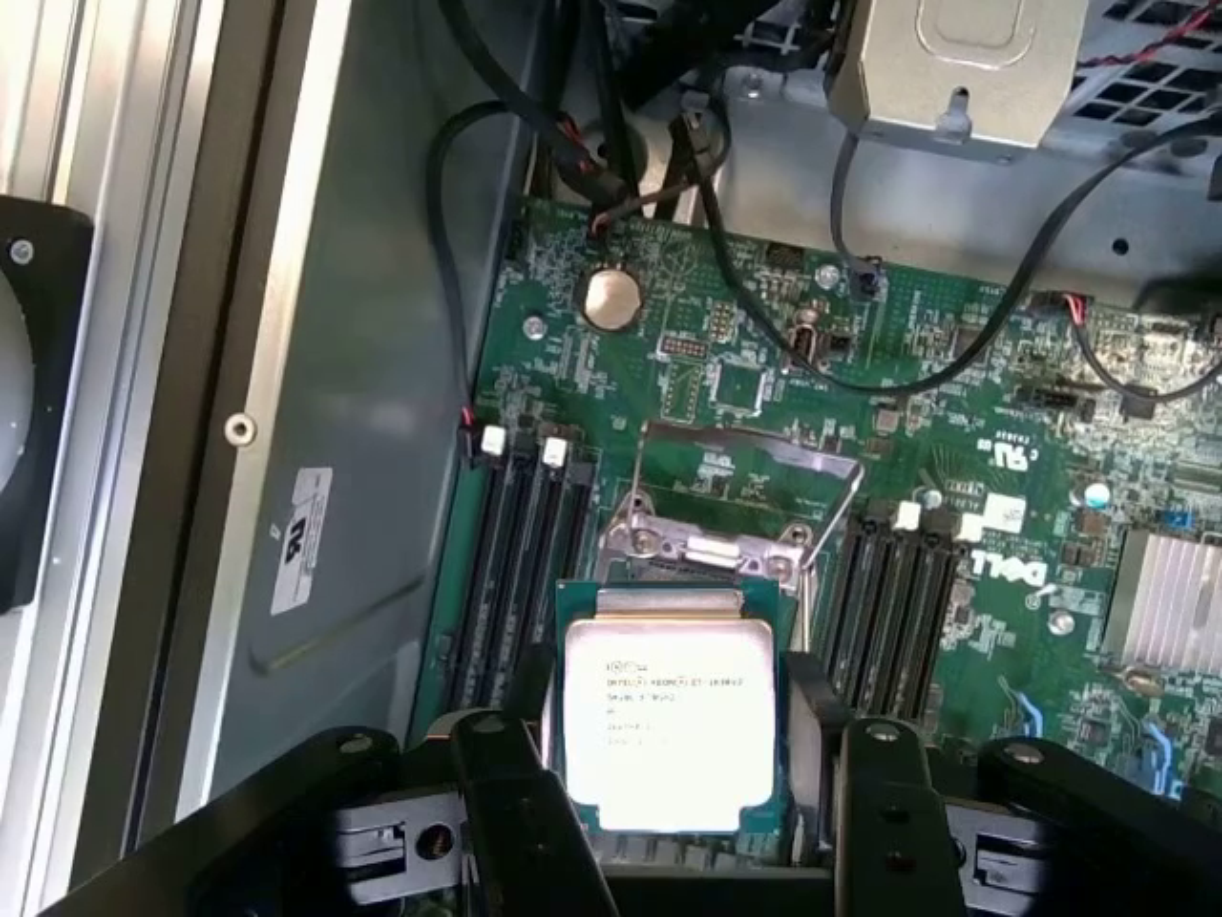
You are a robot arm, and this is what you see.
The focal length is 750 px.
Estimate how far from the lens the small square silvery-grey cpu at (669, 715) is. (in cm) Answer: 13.8 cm
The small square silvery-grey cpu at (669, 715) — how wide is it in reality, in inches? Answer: 1.5 in
